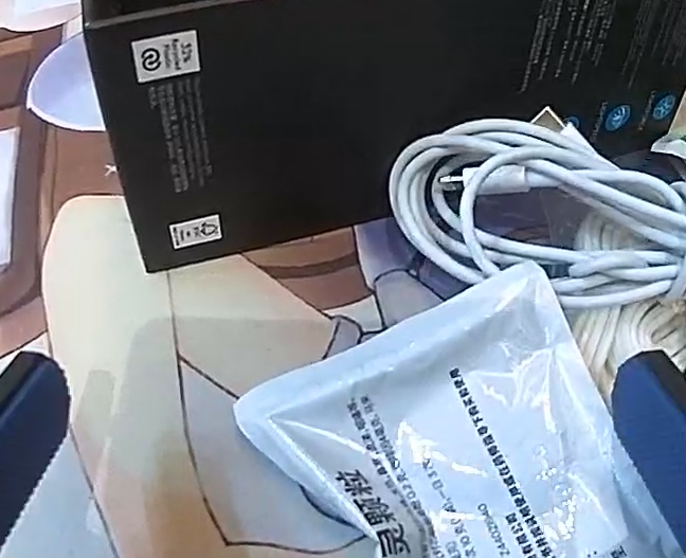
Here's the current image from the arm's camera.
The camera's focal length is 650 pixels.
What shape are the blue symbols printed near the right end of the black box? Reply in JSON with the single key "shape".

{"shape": "circle"}

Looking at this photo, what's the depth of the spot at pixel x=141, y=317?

Maybe 158 mm.

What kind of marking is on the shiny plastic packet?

It has dark printed Chinese writing on it.

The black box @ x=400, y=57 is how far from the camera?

138 mm.

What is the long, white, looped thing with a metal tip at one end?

It is a coiled cable with a plug on its end.

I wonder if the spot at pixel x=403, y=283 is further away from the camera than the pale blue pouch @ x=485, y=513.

Yes.

